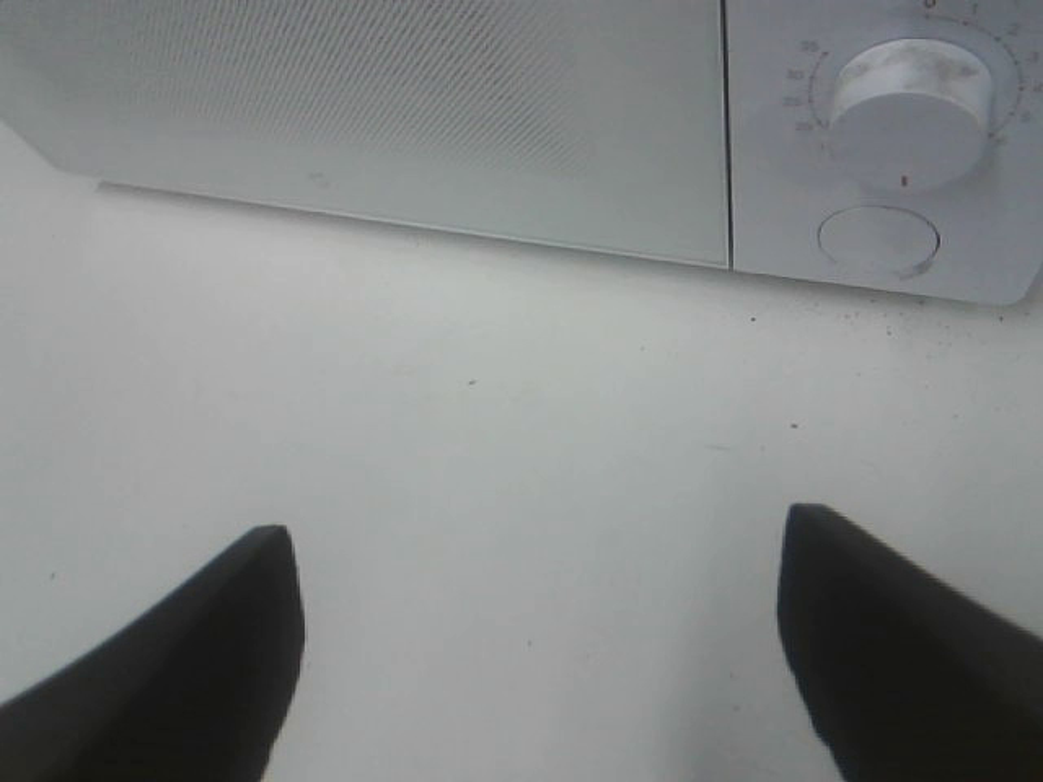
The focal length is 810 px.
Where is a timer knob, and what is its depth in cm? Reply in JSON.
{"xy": [910, 118], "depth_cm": 18.8}
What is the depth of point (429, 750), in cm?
25.8
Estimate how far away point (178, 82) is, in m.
0.291
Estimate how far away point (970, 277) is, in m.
0.257
